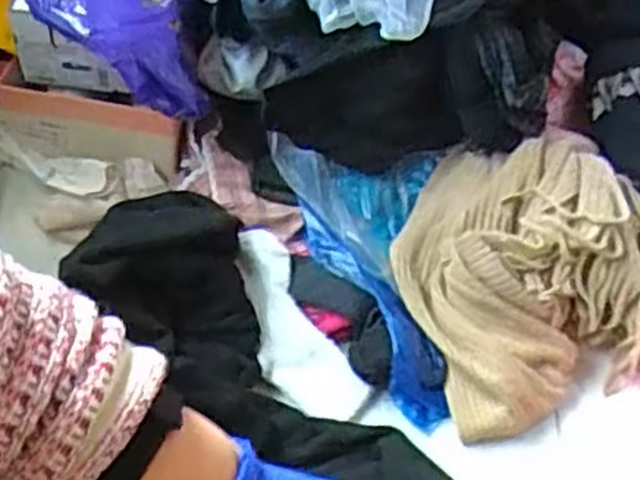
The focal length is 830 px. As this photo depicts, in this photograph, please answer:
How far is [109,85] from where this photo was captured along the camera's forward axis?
107.4 centimetres

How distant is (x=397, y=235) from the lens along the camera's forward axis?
1109mm

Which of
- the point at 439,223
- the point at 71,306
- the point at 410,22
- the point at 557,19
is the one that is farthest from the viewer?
the point at 557,19

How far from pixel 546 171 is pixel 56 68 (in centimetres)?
60.7

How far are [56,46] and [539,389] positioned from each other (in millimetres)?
695

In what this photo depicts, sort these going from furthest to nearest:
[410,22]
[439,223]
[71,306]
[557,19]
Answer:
[557,19], [439,223], [410,22], [71,306]

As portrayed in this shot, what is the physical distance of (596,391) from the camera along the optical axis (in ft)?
3.31

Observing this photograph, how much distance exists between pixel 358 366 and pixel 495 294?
0.17m

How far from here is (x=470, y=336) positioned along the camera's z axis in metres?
0.97

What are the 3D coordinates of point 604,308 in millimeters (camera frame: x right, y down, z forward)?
(298, 76, 983)

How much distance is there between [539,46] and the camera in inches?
39.28

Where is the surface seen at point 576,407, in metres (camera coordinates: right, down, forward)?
(0.279, 0.190, 1.010)

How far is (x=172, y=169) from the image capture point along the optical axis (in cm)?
112.6

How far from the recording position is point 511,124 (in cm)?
101.7

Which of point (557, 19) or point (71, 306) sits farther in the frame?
point (557, 19)

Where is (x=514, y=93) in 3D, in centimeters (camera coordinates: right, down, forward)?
(20.9, -16.4, 100.3)

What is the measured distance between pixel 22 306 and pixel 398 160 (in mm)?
780

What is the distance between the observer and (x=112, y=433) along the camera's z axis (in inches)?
14.03

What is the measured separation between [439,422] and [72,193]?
1.769ft

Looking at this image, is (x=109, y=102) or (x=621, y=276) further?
(x=109, y=102)

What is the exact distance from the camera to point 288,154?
1.08 m

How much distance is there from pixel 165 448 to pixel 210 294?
1.842ft
